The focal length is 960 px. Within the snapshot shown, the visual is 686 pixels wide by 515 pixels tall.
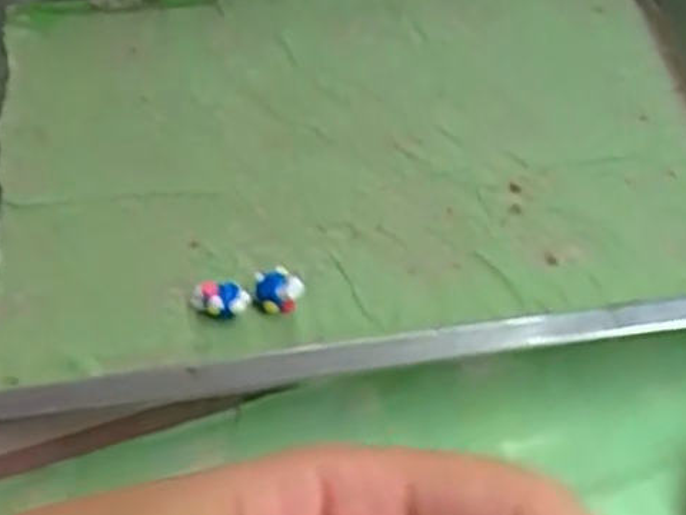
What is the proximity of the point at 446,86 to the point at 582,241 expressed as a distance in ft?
0.367

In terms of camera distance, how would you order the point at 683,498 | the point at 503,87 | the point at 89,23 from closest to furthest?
1. the point at 683,498
2. the point at 503,87
3. the point at 89,23

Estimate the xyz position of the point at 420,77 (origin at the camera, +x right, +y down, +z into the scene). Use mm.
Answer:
(37, -85, 458)

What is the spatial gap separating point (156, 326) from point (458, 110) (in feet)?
0.570

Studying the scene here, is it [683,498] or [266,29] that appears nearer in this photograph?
[683,498]

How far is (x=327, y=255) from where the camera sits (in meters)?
0.391

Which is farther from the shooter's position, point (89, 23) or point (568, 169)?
point (89, 23)

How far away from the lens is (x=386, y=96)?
0.447 metres

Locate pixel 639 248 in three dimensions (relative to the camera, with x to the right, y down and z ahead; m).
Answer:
(0.121, -0.004, 0.387)

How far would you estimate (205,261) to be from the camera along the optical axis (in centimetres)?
39.7

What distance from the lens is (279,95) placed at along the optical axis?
453 millimetres

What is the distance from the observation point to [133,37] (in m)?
0.500

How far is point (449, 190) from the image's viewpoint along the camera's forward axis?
1.335 ft

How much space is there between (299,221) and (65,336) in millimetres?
106

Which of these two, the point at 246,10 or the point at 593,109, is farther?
the point at 246,10

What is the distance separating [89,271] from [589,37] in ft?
0.836

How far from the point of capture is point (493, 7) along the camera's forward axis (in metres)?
0.477

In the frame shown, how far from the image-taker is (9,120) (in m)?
0.454

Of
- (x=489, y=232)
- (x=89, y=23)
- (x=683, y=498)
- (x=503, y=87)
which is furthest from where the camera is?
(x=89, y=23)

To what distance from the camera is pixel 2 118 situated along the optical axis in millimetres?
452

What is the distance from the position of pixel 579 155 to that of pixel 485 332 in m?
0.137

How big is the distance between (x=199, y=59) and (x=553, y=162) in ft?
0.614

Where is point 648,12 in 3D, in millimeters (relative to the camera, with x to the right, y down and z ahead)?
(143, -115, 448)
